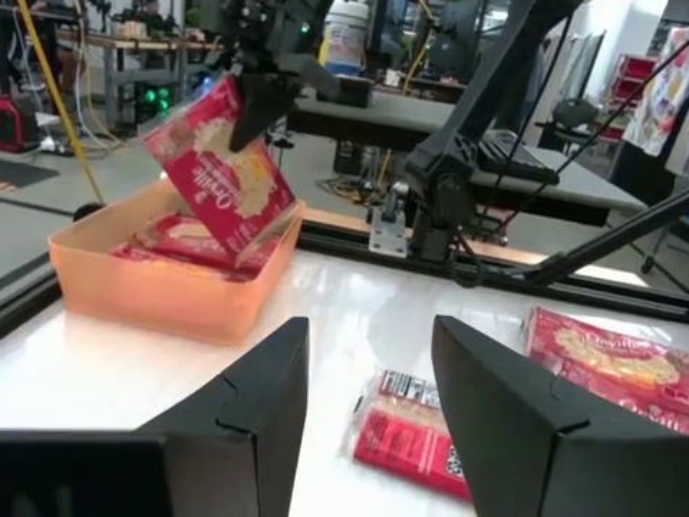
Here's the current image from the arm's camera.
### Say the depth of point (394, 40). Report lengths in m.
~1.008m.

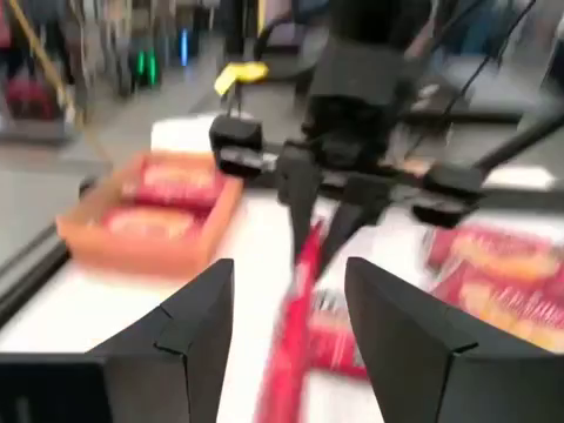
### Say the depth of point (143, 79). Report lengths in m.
~4.755m.

